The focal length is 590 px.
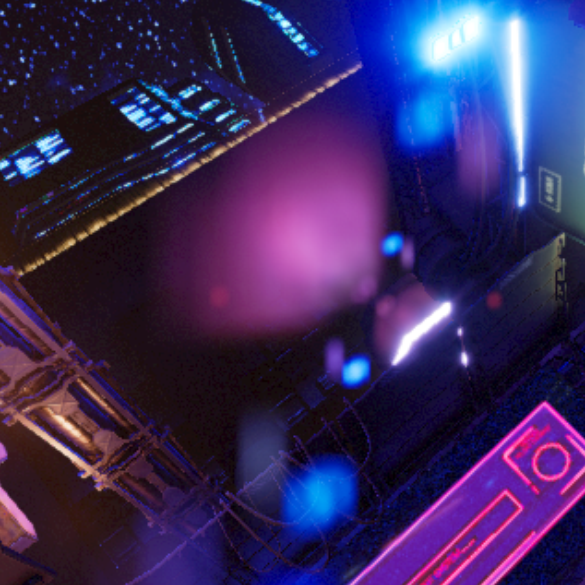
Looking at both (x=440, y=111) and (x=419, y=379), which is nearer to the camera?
(x=419, y=379)

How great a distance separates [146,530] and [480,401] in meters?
67.5

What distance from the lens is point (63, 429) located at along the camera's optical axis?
21.5 metres

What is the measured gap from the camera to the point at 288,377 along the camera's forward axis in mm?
80498

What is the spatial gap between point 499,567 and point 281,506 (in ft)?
20.7

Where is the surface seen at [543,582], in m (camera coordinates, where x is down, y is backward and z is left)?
(7.94, -15.23, -6.90)

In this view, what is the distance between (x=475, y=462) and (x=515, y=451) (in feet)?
4.21

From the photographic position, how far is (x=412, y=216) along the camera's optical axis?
5954cm

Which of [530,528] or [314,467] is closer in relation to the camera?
[314,467]

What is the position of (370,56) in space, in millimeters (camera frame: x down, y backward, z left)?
(-18801, -46841, -6451)

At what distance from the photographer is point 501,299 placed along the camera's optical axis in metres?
16.1

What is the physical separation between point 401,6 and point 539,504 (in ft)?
133

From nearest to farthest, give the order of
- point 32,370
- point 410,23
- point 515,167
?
1. point 515,167
2. point 32,370
3. point 410,23

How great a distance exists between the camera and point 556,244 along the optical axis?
16.1 meters

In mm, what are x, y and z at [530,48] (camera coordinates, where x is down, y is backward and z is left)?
(-6483, -15024, -6385)

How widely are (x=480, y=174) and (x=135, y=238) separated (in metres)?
66.2

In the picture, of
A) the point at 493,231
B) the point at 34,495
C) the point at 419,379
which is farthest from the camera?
the point at 34,495

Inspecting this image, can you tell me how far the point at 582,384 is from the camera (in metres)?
19.4

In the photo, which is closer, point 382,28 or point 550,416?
point 550,416

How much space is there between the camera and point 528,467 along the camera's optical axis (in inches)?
655

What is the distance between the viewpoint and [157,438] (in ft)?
77.2

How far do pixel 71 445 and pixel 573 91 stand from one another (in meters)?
80.1

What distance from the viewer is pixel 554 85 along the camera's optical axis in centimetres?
1504
